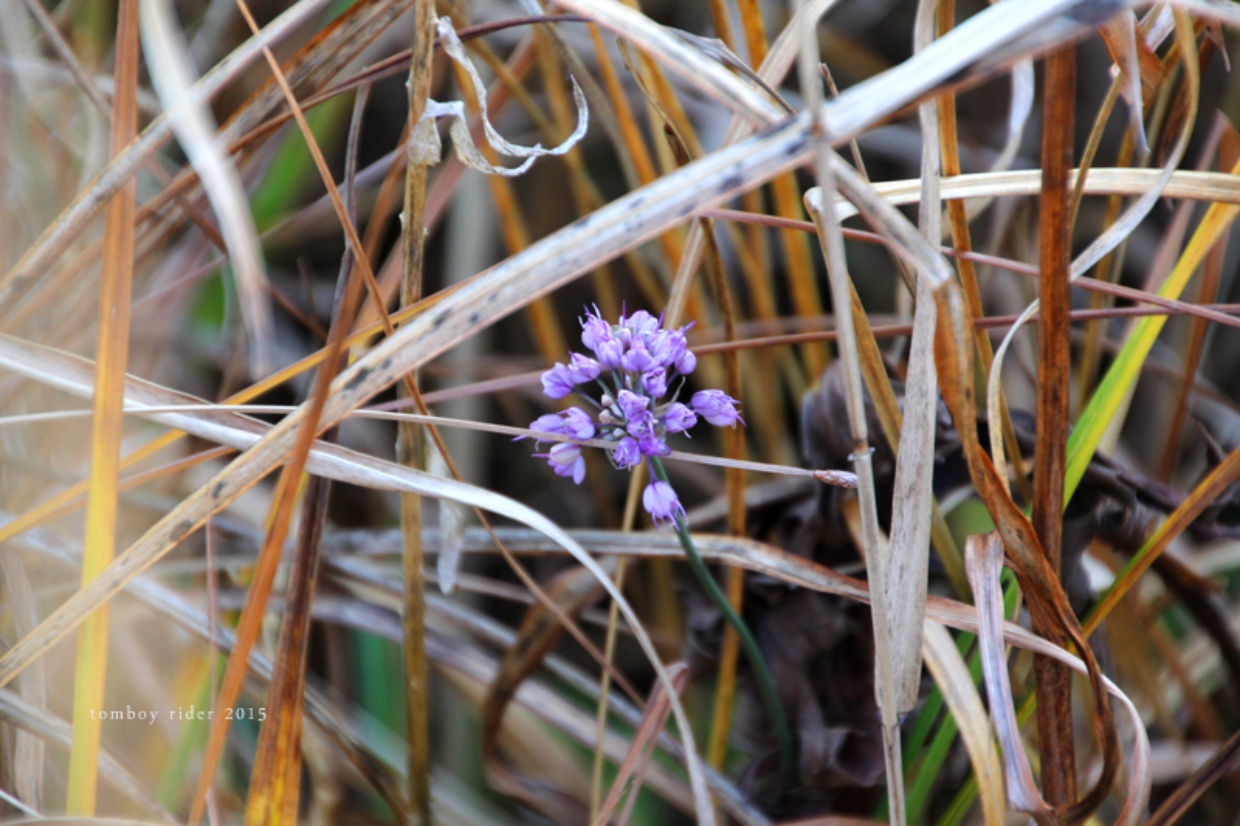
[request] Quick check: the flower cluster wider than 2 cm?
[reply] Yes
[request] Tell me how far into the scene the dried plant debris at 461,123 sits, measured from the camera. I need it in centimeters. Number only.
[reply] 15.3
